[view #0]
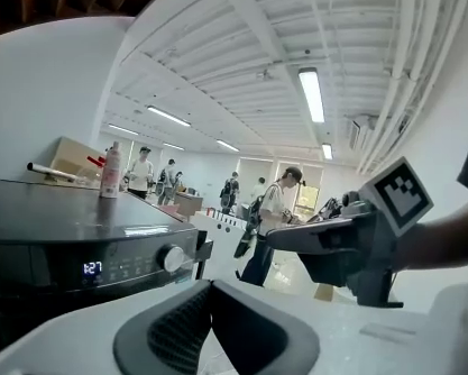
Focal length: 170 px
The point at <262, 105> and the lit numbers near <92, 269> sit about 3.6 m from each other.
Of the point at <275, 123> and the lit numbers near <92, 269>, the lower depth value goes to the lit numbers near <92, 269>.
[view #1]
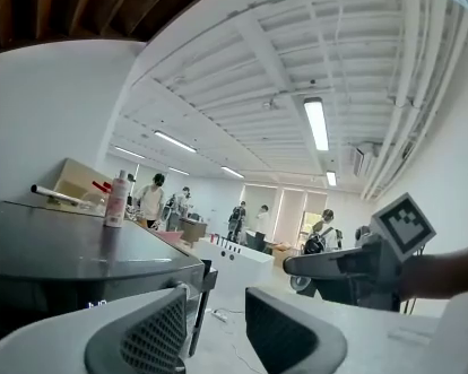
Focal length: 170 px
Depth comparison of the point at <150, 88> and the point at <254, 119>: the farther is the point at <254, 119>.
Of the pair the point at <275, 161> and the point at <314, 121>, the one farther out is the point at <275, 161>.
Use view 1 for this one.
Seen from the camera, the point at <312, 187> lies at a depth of 4.7 m.
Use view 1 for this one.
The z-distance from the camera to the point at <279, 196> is 4.8 m.
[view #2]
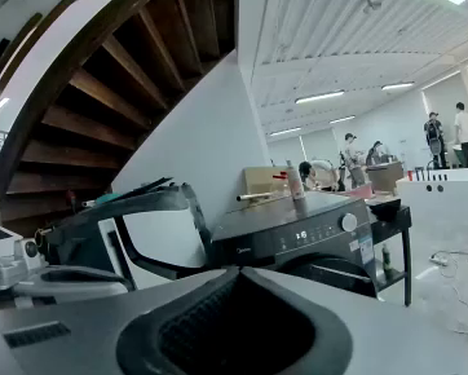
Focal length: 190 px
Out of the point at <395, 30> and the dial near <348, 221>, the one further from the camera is the point at <395, 30>.
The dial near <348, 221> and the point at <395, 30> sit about 3.5 m from each other.
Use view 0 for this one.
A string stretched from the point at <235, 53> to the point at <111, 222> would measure 2.4 m.
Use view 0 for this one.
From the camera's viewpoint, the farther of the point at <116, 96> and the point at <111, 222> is the point at <116, 96>.
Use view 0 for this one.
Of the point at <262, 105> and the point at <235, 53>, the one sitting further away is the point at <262, 105>.
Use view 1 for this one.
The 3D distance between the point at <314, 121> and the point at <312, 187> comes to 3.1 m.
